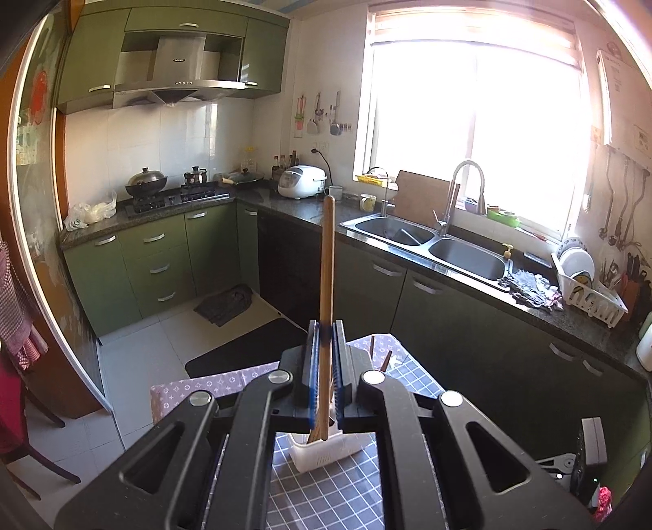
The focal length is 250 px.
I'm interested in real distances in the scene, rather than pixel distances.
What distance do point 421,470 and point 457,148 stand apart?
5.125 ft

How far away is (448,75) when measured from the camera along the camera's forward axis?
3.392 ft

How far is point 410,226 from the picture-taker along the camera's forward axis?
1.28m

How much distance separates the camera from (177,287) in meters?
1.57

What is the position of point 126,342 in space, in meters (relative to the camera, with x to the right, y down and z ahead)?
(-1.376, 0.525, 1.295)

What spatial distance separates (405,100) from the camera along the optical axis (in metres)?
1.29

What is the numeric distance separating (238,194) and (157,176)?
0.62 meters

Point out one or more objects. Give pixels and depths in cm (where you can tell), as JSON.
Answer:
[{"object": "white utensil basket", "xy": [326, 451], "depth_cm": 27.9}, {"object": "light wooden chopstick", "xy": [327, 261]}, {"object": "double sink", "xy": [448, 249], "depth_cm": 114.7}]

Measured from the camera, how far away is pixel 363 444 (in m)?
0.34

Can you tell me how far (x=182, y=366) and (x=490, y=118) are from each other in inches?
90.71

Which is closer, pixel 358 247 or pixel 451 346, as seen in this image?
pixel 451 346

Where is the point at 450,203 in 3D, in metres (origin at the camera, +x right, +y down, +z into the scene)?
(0.638, -0.318, 1.117)

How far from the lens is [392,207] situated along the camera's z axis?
139.5cm

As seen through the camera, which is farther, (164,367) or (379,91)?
(379,91)

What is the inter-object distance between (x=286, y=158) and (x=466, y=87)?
4.787 ft

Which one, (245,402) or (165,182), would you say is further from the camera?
(165,182)

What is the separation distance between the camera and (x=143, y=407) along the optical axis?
0.94 m

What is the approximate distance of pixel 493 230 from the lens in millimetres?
1113
